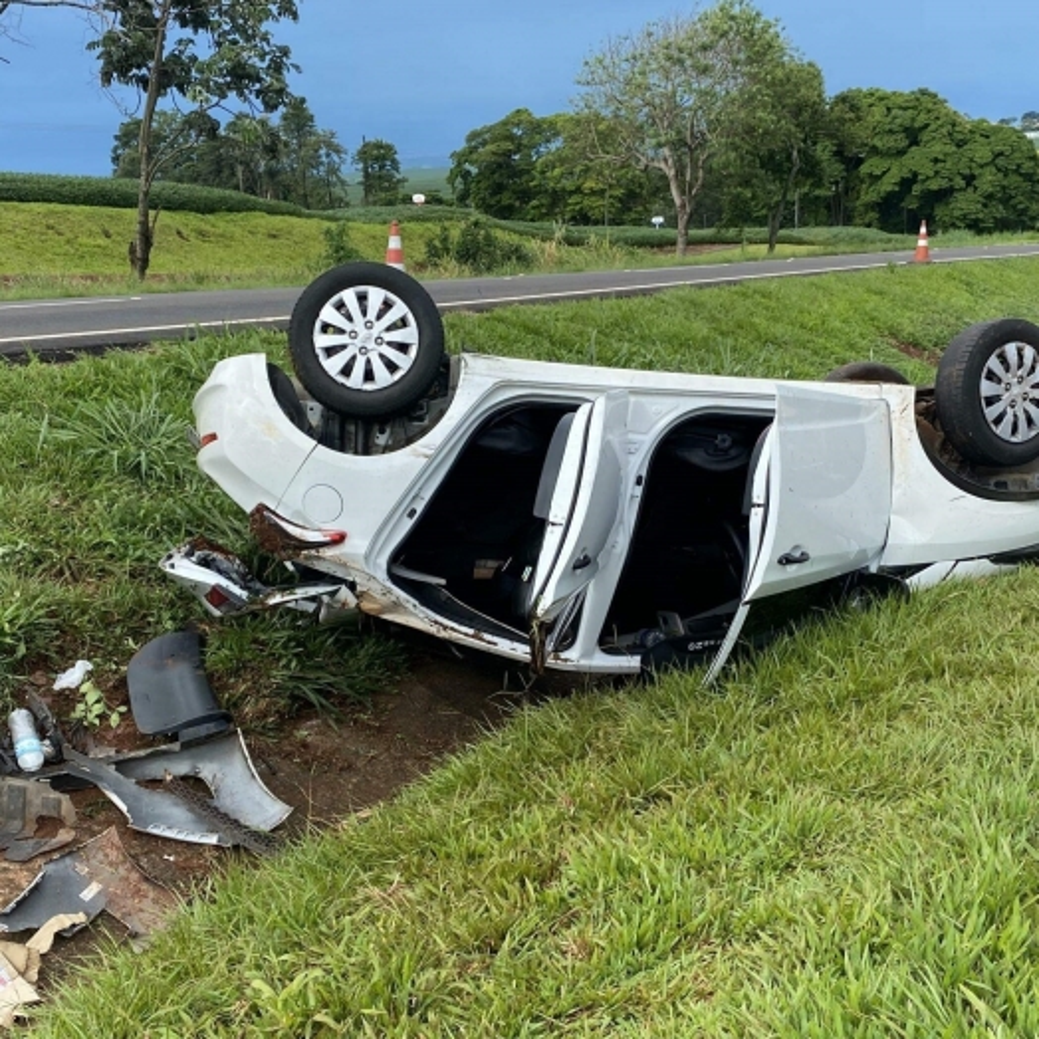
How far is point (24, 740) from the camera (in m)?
3.446
